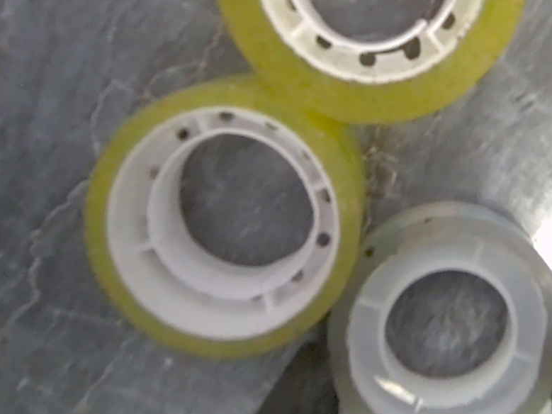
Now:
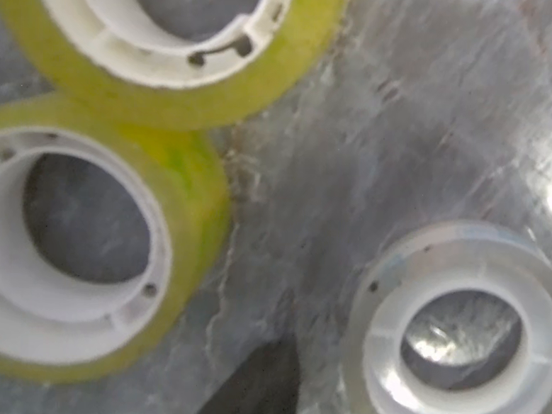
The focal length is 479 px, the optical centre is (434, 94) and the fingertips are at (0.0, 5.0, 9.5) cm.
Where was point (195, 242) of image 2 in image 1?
[356, 230]
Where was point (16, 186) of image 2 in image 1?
[181, 164]
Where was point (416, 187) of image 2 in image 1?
[540, 197]
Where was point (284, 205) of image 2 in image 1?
[416, 203]
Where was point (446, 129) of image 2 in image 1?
out of view
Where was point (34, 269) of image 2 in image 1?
[187, 246]
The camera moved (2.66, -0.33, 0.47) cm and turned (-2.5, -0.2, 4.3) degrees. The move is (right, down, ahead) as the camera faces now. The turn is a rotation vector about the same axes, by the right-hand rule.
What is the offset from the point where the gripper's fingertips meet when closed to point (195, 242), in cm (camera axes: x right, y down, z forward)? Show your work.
In image 1: (356, 230)
Lens distortion: small
Corrected for the turn = (356, 230) rotated by (2.5, 0.2, -4.3) degrees = (368, 213)
Disparity in x = 368 - 195 = 173 px
Pixels from centre = 368 - 434 = -66 px
Depth = (focal length · move right - pixels from centre · move ahead) / disparity = (479 · 2.66 - (-66) · 0.47) / 173 = (1274.14 - (-31.02)) / 173 = 1305.16 / 173 = 7.5 cm
Right of the camera = (x - centre x) · depth / focal length = (195 - 434) · 7.5 / 479 = -3.7 cm
Down from the camera = (y - centre y) · depth / focal length = (242 - 94) · 7.5 / 479 = 2.3 cm
From the fingertips = (right, down, depth) - fingertips = (-3.7, 2.3, 7.5) - (0.0, 5.0, 9.5) = (-3.7, -2.7, -2.0) cm
Between the fingers? no
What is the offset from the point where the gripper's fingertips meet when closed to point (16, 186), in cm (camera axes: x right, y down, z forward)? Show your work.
In image 1: (181, 164)
Lens distortion: small
Corrected for the turn = (181, 164) rotated by (2.5, 0.2, -4.3) degrees = (190, 161)
Disparity in x = 190 - 16 = 174 px
Pixels from centre = 190 - 434 = -244 px
Depth = (focal length · move right - pixels from centre · move ahead) / disparity = (479 · 2.66 - (-244) · 0.47) / 174 = (1274.14 - (-114.68)) / 174 = 1388.82 / 174 = 8.0 cm
Right of the camera = (x - centre x) · depth / focal length = (16 - 434) · 8.0 / 479 = -7.0 cm
Down from the camera = (y - centre y) · depth / focal length = (186 - 94) · 8.0 / 479 = 1.5 cm
From the fingertips = (right, down, depth) - fingertips = (-7.0, 1.5, 8.0) - (0.0, 5.0, 9.5) = (-7.0, -3.5, -1.5) cm
Between the fingers? no
